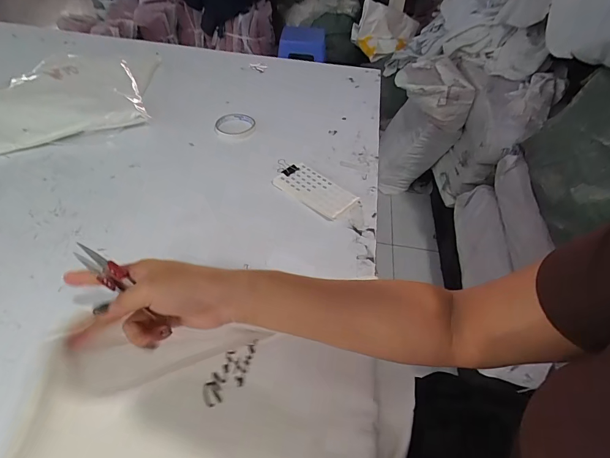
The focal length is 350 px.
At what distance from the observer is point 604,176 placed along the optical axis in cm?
85.6

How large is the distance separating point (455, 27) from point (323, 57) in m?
0.76

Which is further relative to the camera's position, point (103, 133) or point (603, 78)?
point (603, 78)

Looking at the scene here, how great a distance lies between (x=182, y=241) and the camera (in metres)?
0.55

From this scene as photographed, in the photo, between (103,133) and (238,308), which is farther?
(103,133)

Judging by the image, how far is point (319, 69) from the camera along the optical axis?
946 millimetres

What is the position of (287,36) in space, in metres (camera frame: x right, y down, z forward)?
(-0.097, -1.067, 1.956)

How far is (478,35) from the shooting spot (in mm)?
1600

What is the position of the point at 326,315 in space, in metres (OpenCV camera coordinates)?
(0.020, 0.082, 0.335)

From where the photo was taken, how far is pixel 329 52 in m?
2.16

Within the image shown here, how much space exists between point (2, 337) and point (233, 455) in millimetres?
317

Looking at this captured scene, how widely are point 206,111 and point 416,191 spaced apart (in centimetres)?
124.4

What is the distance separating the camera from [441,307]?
0.35m

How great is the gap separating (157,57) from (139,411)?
3.038 feet

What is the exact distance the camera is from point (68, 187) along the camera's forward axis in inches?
23.89

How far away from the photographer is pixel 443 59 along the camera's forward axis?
5.312ft

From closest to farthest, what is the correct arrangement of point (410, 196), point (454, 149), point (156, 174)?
point (156, 174) < point (454, 149) < point (410, 196)

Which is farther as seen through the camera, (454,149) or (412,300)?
(454,149)

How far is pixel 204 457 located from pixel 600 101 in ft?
4.09

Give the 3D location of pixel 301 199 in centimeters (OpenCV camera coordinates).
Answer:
(-0.6, -5.1, 61.4)

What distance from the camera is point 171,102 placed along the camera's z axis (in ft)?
3.33

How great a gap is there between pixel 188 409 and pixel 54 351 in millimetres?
128

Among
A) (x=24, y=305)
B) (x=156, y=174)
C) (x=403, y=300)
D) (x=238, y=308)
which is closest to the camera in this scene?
(x=238, y=308)
